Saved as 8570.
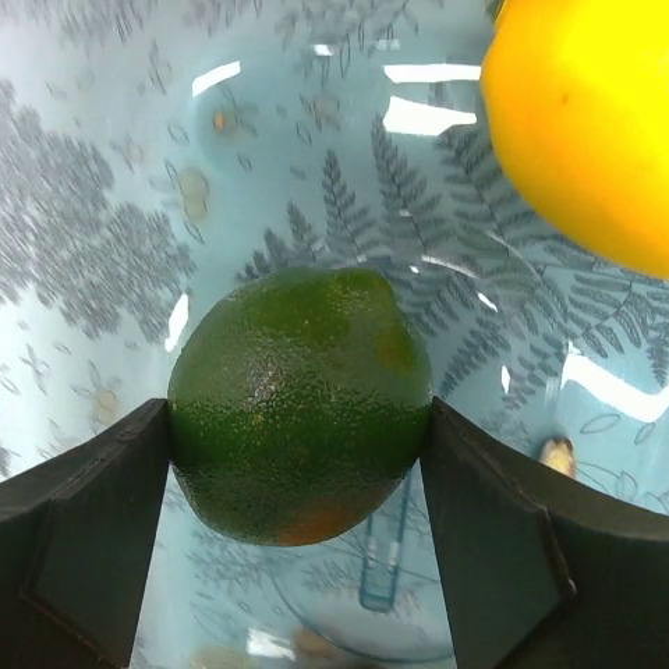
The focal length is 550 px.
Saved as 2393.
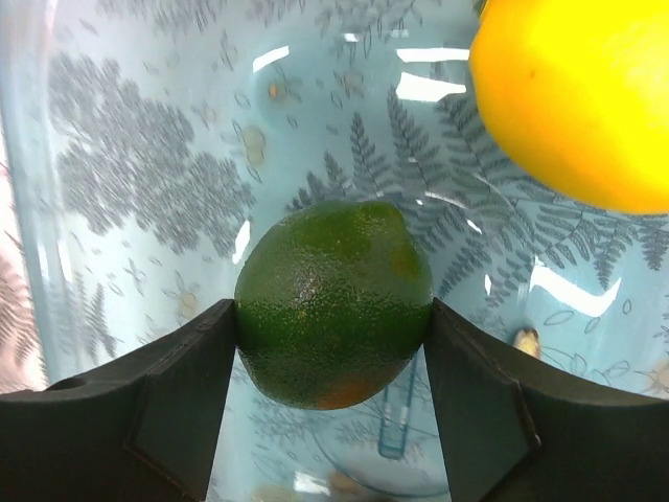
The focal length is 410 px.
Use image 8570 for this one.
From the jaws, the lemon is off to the right as seen in the photo.
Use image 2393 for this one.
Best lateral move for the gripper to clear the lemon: left.
